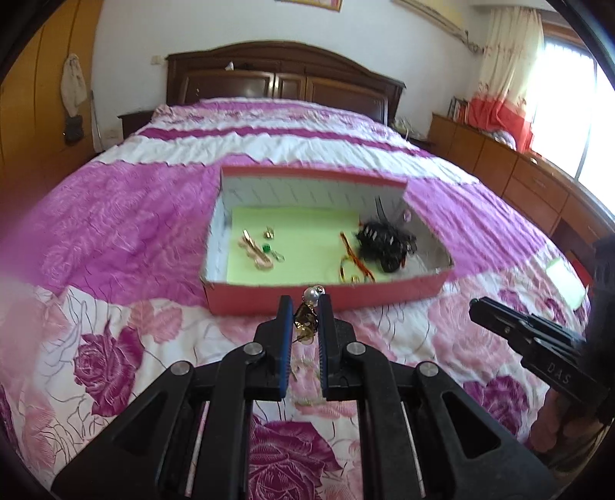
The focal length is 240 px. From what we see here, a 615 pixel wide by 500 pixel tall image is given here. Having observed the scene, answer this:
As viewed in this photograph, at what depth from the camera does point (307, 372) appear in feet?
0.582

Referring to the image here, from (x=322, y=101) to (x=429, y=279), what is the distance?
6.027 feet

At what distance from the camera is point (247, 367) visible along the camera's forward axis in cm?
6.8

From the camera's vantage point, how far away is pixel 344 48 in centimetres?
144.7

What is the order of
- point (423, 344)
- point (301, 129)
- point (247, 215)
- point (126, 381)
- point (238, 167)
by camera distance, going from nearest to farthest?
point (126, 381), point (423, 344), point (238, 167), point (247, 215), point (301, 129)

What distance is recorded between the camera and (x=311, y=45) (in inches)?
54.48

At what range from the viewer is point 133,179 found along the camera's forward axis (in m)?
0.391

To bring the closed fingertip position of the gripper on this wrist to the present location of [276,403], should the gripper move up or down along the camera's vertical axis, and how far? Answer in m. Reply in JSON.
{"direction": "down", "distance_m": 0.085}

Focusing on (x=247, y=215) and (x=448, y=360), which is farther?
(x=247, y=215)

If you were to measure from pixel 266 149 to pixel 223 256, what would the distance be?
0.419 m

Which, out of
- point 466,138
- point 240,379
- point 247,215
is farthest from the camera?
point 466,138

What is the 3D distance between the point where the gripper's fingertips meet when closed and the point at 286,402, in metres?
0.090

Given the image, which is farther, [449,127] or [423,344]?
[449,127]

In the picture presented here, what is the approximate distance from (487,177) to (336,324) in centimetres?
200.9

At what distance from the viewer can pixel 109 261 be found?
0.207m

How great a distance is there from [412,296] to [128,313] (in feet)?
0.982

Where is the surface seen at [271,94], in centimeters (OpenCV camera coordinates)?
(-24.3, -116.1, 153.8)

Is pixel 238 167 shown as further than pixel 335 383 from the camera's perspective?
Yes

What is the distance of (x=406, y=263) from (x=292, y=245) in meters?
0.158

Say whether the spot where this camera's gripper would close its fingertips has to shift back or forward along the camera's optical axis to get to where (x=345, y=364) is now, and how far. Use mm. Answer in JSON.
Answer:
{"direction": "back", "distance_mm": 58}

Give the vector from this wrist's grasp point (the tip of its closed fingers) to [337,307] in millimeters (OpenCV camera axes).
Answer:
(33, 26, 94)

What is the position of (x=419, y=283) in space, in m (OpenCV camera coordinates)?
(0.124, 0.041, 0.227)

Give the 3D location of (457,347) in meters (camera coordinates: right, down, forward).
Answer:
(0.165, 0.110, 0.196)

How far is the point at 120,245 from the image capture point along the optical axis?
0.736 feet

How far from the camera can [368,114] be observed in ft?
5.714

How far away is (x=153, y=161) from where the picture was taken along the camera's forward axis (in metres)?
0.477

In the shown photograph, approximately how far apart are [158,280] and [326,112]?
1.488 m
